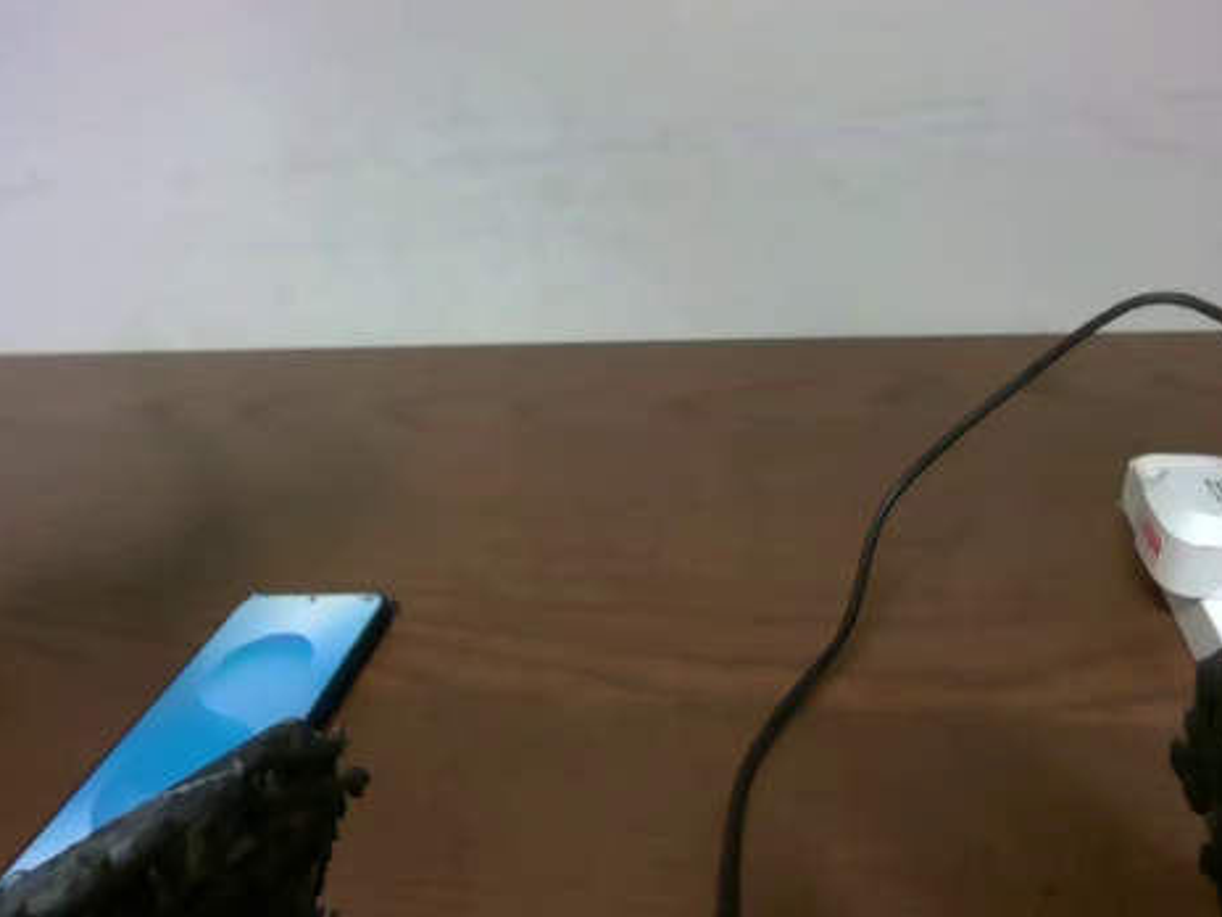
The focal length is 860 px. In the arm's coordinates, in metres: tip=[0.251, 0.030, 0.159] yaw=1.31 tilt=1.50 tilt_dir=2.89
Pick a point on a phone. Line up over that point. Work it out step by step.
Phone: at (272, 670)
Spot straight below the gripper: below the picture
Offset right in the picture ≈ -0.194 m
Offset up in the picture ≈ 0.195 m
Picture right, in the arm's axes = (cos(yaw), sin(yaw)) = (cos(1.31), sin(1.31)) = (0.258, 0.966)
Picture up, in the arm's axes = (-sin(yaw), cos(yaw)) = (-0.966, 0.258)
Move = offset right · picture right + offset up · picture up = -0.194 · (0.258, 0.966) + 0.195 · (-0.966, 0.258) = (-0.238, -0.137) m
New position = tip + move = (0.251, 0.030) + (-0.238, -0.137) = (0.013, -0.107) m
Length of the move = √((-0.238)² + (-0.137)²) = 0.275 m
Lined up before the move (within 0.02 m)? 0.275 ≥ 0.02, so no
